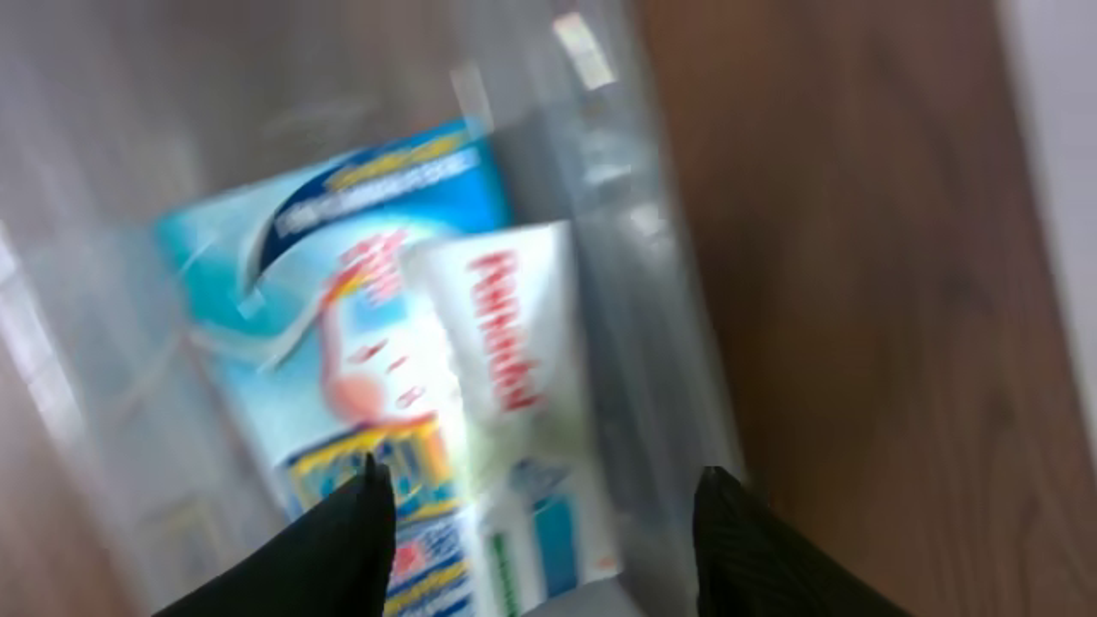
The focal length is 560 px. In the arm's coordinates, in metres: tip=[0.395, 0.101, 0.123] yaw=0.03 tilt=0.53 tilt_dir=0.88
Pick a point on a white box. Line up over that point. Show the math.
White box: at (513, 395)
Spot straight below the gripper: (445, 407)
Offset right in the image: about 0.021 m
Offset up in the image: about 0.003 m
Image right, in the arm's axes = (cos(yaw), sin(yaw)) = (cos(0.03), sin(0.03)) = (1.000, 0.030)
Image up, in the arm's axes = (-sin(yaw), cos(yaw)) = (-0.030, 1.000)
Move = offset right * image right + offset up * image up = 0.021 * (1.000, 0.030) + 0.003 * (-0.030, 1.000) = (0.021, 0.004) m
Target = tip + move = (0.395, 0.101) + (0.021, 0.004) = (0.416, 0.105) m
Distance to move = sqrt(0.021^2 + 0.004^2) = 0.021 m
Already lined up (within 0.02 m)? 0.021 >= 0.02, so no
